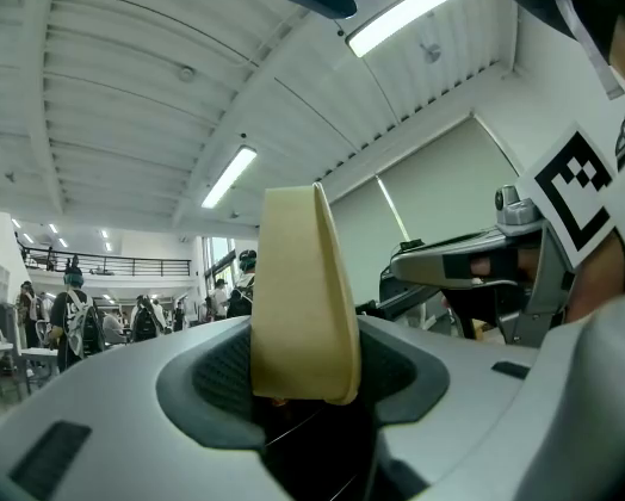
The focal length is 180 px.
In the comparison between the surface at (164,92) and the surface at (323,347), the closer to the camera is the surface at (323,347).
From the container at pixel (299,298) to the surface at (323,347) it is 30 mm.
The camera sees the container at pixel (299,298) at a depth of 104 mm.
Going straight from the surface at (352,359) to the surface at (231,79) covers 2035 mm.
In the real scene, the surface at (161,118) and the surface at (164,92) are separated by 278 mm, point to point.
